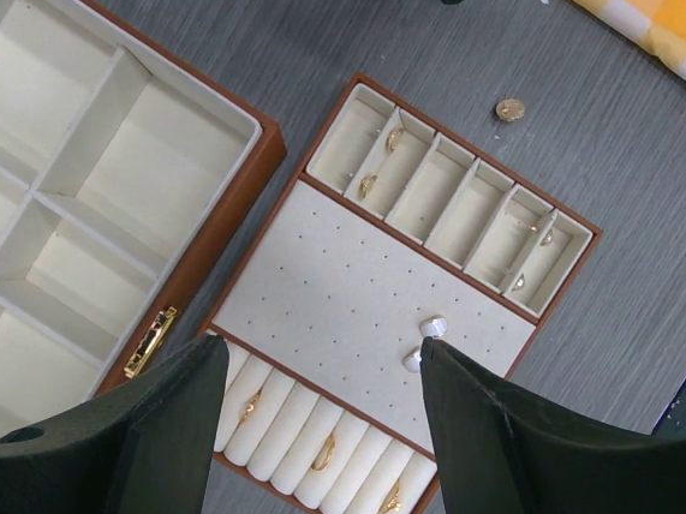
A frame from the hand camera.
Robot, how far forward along the gripper's axis is the cream-lined jewelry tray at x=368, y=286 from your fingertips?
A: 19 cm B: 8 cm C: 12 cm D: 30 cm
=> B
State the lateral offset of the cream-lined jewelry tray with respect to the gripper tips.
A: left 2 cm B: right 2 cm
=> B
